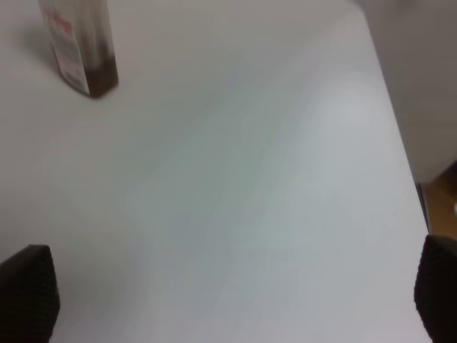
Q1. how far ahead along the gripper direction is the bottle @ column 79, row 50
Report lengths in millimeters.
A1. ~325 mm

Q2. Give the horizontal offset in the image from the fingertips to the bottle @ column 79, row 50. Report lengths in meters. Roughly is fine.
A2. left by 0.14 m

